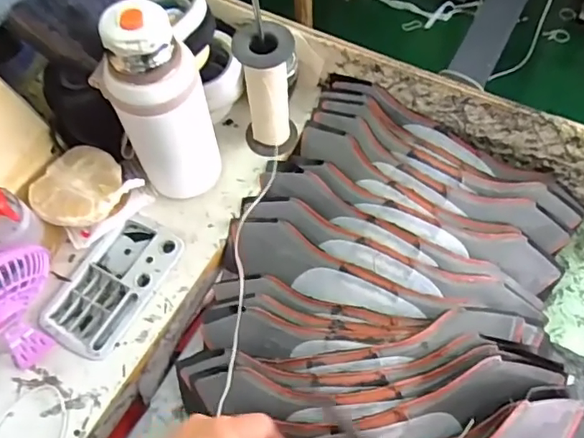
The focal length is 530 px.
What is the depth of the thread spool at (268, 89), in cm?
56.3
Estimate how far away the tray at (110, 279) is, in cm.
54.7
